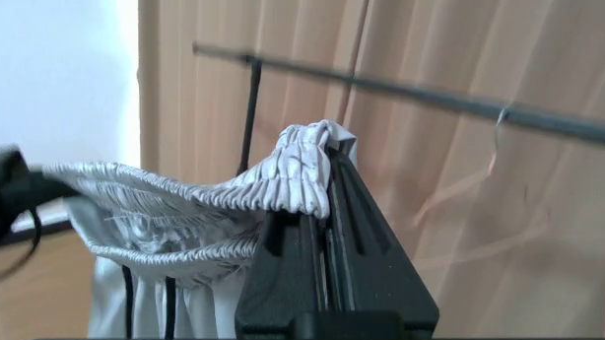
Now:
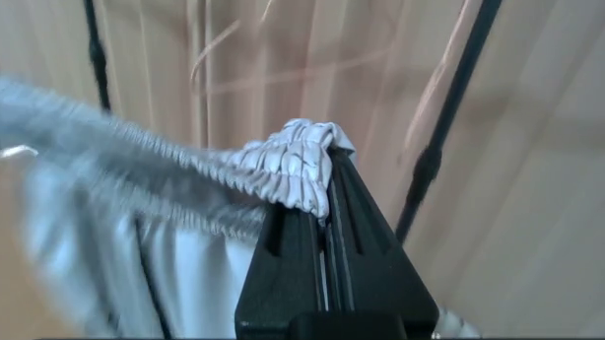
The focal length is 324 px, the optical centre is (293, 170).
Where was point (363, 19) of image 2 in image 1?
[502, 184]
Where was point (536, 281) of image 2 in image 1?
out of view
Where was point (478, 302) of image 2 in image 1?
out of view
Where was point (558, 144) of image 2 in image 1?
out of view
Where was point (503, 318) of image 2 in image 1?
out of view
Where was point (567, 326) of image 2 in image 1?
out of view
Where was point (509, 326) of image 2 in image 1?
out of view
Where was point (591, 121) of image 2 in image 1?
out of view
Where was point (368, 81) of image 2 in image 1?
[502, 244]
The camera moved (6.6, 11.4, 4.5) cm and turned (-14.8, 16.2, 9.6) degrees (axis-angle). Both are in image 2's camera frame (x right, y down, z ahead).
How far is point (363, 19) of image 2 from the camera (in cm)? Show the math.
In image 1: (502, 184)
Lens distortion: small
With the camera's turn undone = (502, 184) rotated by (14.8, -16.2, -9.6) degrees = (387, 78)
Shift in y = 78 − 19 = 59 px
Pixels from centre = 78 − 170 = -92 px
Depth = (focal length × move down − pixels from centre × move ahead) ÷ shift = (324 × 11.4 − (-92) × 4.5) ÷ 59 = (3693.6 − (-414)) ÷ 59 = 4107.6 ÷ 59 = 69.6 cm
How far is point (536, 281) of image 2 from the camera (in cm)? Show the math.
In image 1: out of view, so can't triangulate
Depth by eye ≈ 89.4 cm
